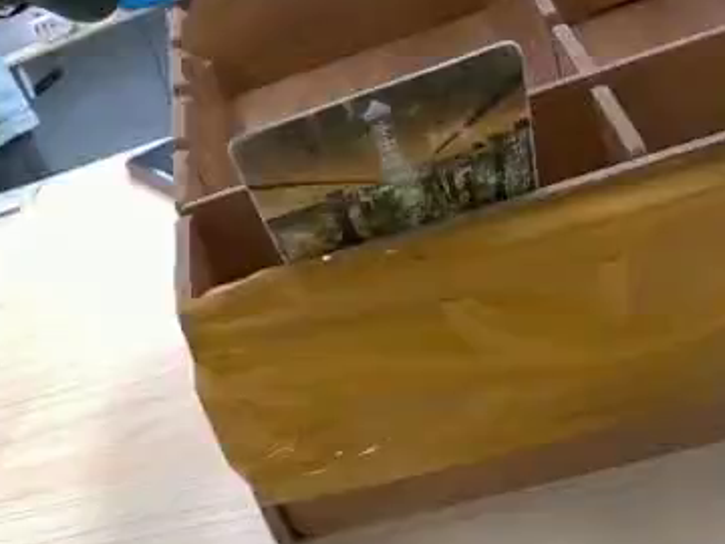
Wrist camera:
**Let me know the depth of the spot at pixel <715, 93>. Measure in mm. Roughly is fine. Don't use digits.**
two hundred two millimetres

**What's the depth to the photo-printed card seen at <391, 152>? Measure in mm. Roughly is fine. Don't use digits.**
one hundred sixty-four millimetres

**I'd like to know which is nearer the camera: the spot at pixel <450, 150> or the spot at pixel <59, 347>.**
the spot at pixel <450, 150>

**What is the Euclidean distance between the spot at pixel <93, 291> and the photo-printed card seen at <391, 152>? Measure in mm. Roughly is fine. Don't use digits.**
two hundred seventy-eight millimetres

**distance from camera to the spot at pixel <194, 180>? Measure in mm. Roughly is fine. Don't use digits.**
two hundred sixteen millimetres

